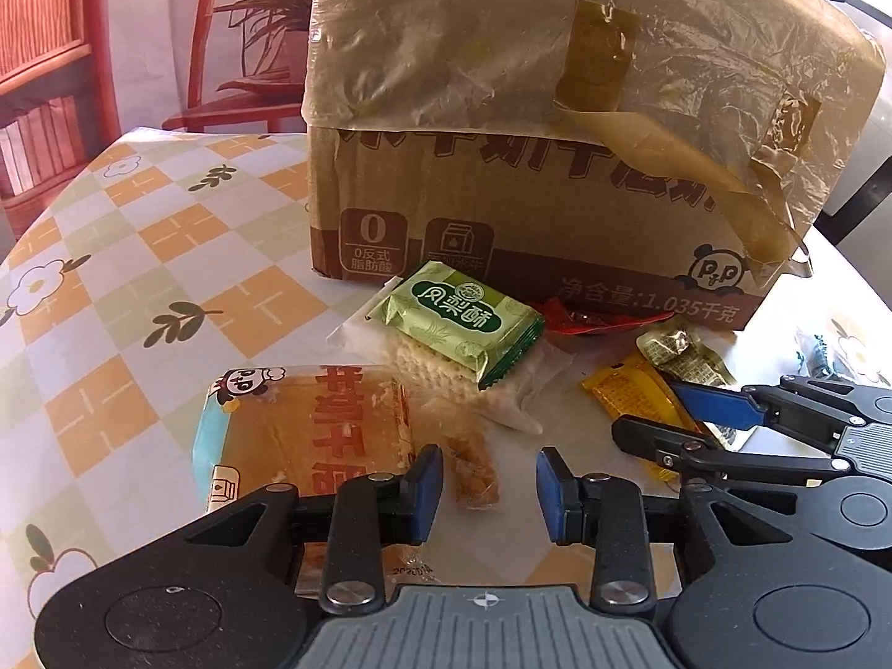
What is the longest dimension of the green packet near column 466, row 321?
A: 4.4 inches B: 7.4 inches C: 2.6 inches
C: 2.6 inches
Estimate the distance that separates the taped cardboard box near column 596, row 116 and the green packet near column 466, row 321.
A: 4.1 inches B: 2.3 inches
A: 4.1 inches
